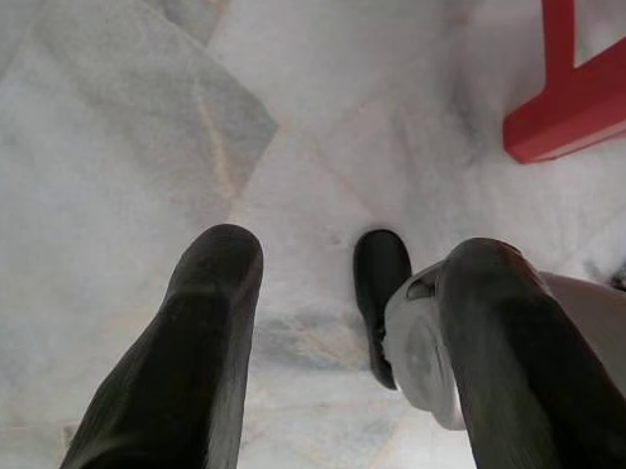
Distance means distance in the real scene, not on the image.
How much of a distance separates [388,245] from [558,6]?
1.012ft

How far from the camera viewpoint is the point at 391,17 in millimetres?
640

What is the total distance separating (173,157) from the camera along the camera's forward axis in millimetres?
646

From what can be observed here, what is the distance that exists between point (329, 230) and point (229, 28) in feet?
0.916

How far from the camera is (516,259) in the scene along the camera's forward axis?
9.2 centimetres

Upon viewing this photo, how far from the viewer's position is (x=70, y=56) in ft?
2.113

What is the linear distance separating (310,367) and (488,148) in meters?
0.355

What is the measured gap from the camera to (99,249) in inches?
25.65

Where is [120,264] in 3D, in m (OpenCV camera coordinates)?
(-0.243, 0.039, 0.652)

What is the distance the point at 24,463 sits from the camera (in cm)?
66.4

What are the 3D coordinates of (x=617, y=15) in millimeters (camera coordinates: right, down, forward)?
(378, -271, 641)

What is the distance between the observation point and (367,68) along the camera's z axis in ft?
2.104

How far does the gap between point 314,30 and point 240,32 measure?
91 millimetres

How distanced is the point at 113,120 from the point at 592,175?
1.984 ft

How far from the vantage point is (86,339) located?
65.7cm

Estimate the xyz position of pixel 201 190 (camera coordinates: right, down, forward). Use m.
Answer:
(-0.139, -0.055, 0.647)

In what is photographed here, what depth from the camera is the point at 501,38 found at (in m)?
0.640

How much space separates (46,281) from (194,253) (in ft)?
2.134
